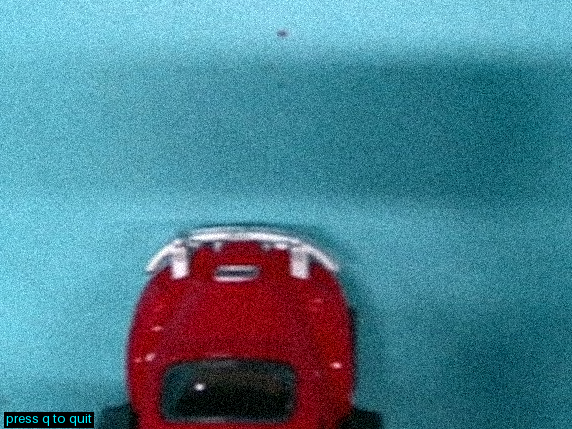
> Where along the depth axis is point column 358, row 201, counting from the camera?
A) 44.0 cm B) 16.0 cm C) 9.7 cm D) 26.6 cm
B) 16.0 cm
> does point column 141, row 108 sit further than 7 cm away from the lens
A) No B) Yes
B) Yes
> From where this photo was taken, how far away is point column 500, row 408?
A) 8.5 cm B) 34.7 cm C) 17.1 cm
C) 17.1 cm
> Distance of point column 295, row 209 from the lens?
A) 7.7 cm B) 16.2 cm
B) 16.2 cm
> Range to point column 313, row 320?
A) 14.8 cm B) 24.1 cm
A) 14.8 cm
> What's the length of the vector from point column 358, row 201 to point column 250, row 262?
2.7 cm
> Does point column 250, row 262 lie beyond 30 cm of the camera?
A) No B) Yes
A) No
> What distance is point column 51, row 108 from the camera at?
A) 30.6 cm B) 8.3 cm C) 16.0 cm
C) 16.0 cm
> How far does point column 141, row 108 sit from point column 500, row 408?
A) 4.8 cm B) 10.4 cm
B) 10.4 cm
